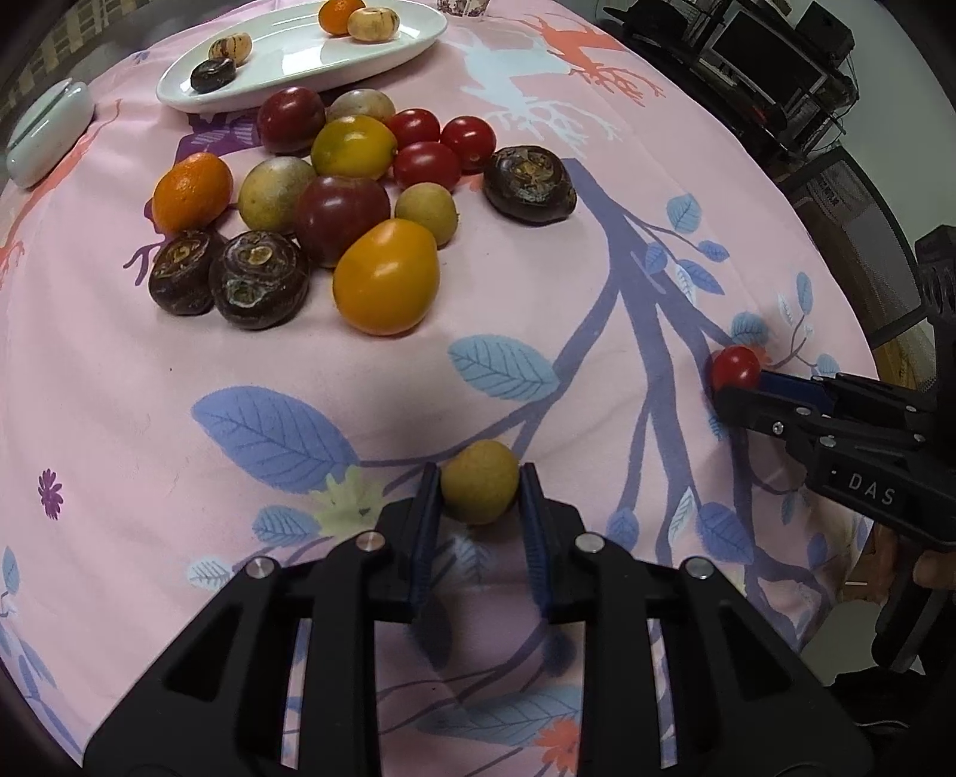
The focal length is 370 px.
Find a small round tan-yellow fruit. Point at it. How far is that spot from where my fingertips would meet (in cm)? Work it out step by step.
Where the fingertips would meet: at (477, 476), depth ≈ 13.1 cm
Small round tan-yellow fruit: at (479, 489), depth ≈ 10.6 cm
Ahead = object depth - fingertip depth = 10.6 - 13.1 = -2.5 cm
Right of the fingertips ≈ 0.1 cm
Down from the fingertips ≈ -0.2 cm
Distance = √(ahead² + right² + down²) = √((-2.5)² + 0.1² + (-0.2)²) = 2.5 cm
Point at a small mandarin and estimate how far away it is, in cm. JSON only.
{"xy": [193, 191], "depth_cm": 11.3}
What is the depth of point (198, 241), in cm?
11.9
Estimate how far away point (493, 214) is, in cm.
17.2
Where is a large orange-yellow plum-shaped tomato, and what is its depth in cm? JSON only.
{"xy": [385, 275], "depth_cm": 11.5}
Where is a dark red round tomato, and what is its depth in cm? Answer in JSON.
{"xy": [342, 217], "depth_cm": 12.4}
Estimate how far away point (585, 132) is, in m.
0.211
